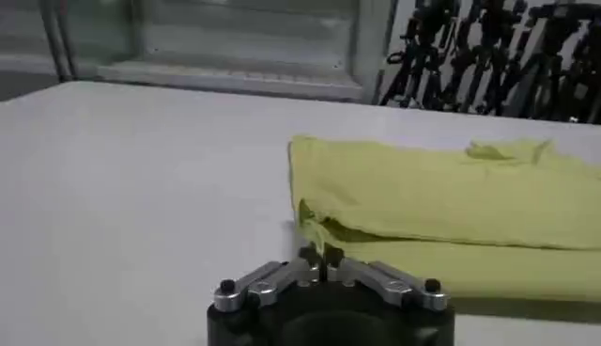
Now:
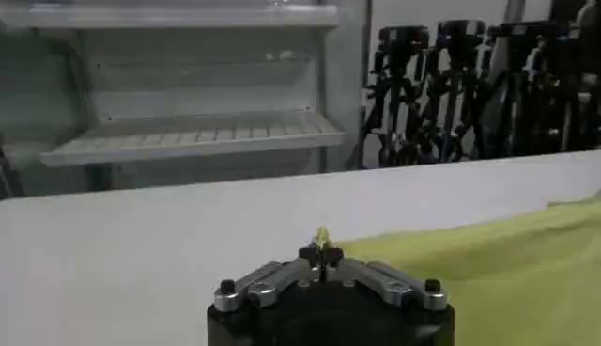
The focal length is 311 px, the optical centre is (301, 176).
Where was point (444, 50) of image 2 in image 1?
[478, 24]
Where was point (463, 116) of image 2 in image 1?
[487, 95]
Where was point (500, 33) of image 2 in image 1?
[541, 14]
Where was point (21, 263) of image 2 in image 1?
[97, 114]
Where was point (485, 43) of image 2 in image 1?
[525, 24]
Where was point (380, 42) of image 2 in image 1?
[415, 9]
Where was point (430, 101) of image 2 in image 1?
[454, 73]
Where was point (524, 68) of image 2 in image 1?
[559, 53]
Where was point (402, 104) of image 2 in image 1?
[424, 71]
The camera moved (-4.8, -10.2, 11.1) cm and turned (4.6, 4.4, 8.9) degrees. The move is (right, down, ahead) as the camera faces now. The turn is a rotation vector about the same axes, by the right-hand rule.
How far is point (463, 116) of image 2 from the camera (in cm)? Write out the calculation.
Match in image 1: (487, 95)
Lens distortion: small
Without the rotation = (487, 95) rotated by (-4.6, -4.4, -8.9) degrees = (441, 100)
Disparity in x = 441 − 463 = -22 px
Pixels from centre = 441 − 301 = 140 px
Depth = (focal length × move right − pixels from centre × move ahead) ÷ disparity = (311 × (-4.8) − 140 × 11.1) ÷ (-22) = (-1492.8 − 1554) ÷ (-22) = -3046.8 ÷ (-22) = 138.5 cm
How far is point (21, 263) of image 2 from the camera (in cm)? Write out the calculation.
Match in image 1: (97, 114)
Lens distortion: small
Without the rotation = (97, 114) rotated by (-4.6, -4.4, -8.9) degrees = (57, 172)
Disparity in y = 172 − 263 = -91 px
Pixels from centre = 172 − 176 = -4 px
Depth = (focal length × move down − pixels from centre × move ahead) ÷ disparity = (311 × (-10.2) − (-4) × 11.1) ÷ (-91) = (-3172.2 − (-44.4)) ÷ (-91) = -3127.8 ÷ (-91) = 34.4 cm
